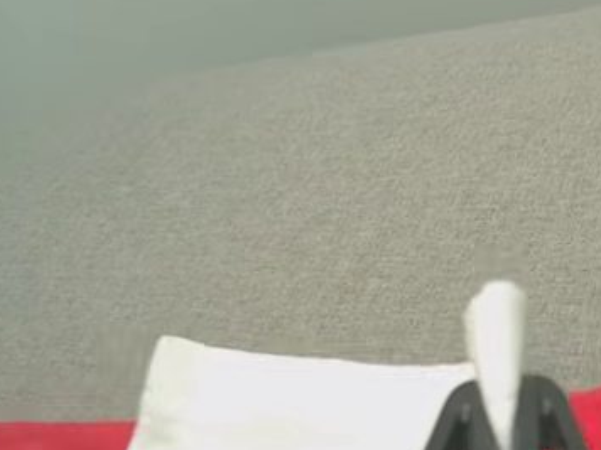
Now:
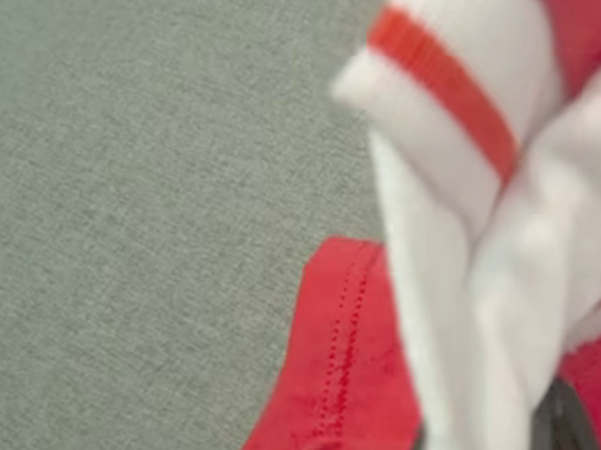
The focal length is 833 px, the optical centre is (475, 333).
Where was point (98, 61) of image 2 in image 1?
out of view
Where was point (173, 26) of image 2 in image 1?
out of view
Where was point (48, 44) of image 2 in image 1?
out of view
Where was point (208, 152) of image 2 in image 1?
out of view
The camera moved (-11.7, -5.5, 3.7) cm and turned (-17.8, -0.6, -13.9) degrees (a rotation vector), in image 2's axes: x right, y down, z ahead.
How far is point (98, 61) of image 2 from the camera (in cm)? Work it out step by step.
Match in image 1: out of view, so can't triangulate
Depth by eye: about 33.1 cm
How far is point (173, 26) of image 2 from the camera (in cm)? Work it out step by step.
Match in image 1: out of view, so can't triangulate
Depth by eye: about 32.9 cm
